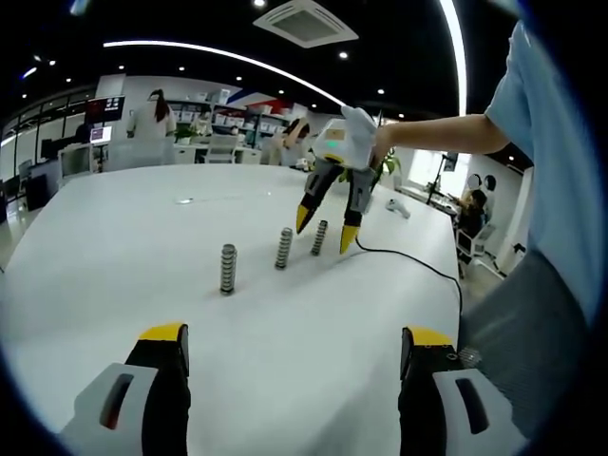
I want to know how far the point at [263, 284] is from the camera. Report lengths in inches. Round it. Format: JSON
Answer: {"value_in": 9}
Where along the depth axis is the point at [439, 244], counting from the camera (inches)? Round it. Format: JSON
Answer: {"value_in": 22}
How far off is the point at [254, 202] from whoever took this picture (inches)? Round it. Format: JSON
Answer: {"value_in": 20}
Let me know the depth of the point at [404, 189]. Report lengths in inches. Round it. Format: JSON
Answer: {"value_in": 125}
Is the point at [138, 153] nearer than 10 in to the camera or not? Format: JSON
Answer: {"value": false}
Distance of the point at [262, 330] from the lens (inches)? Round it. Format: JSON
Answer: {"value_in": 7}
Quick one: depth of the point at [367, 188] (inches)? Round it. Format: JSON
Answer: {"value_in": 11}
